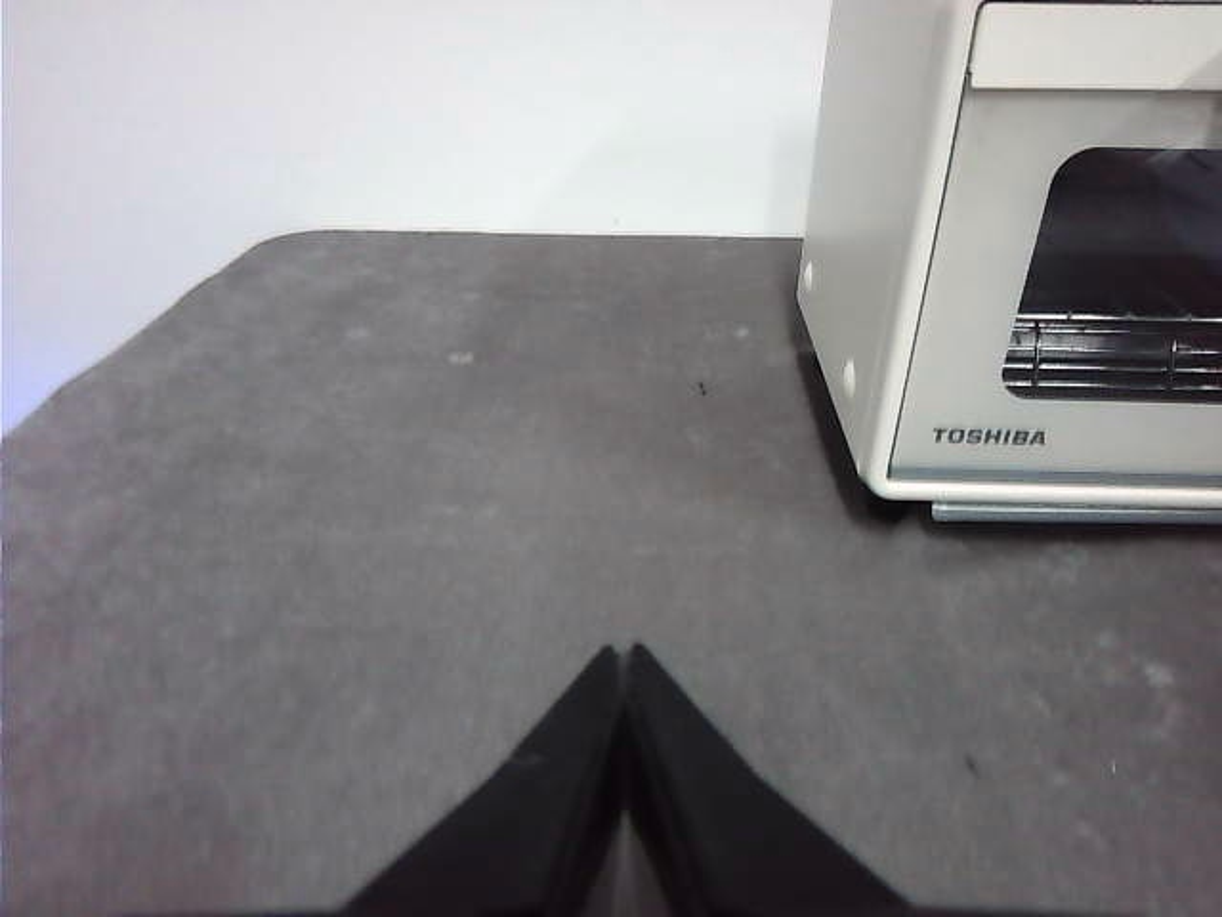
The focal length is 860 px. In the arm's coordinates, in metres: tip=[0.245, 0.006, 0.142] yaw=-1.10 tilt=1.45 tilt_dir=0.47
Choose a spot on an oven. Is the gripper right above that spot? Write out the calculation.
Oven: pixel (1032, 247)
Going straight down, the gripper lands: below the picture
Gap right in the picture ≈ 0.133 m
Gap up in the picture ≈ 0.191 m
Picture right, in the arm's axes = (cos(yaw), sin(yaw)) = (cos(-1.10), sin(-1.10)) = (0.454, -0.891)
Picture up, in the arm's axes = (-sin(yaw), cos(yaw)) = (0.891, 0.454)
Move = gap right × picture right + gap up × picture up = 0.133 × (0.454, -0.891) + 0.191 × (0.891, 0.454) = (0.231, -0.032) m
Target = tip + move = (0.245, 0.006) + (0.231, -0.032) = (0.476, -0.026) m
Length of the move = √(0.231² + (-0.032)²) = 0.233 m
Lined up (within 0.02 m)? 0.233 ≥ 0.02, so no
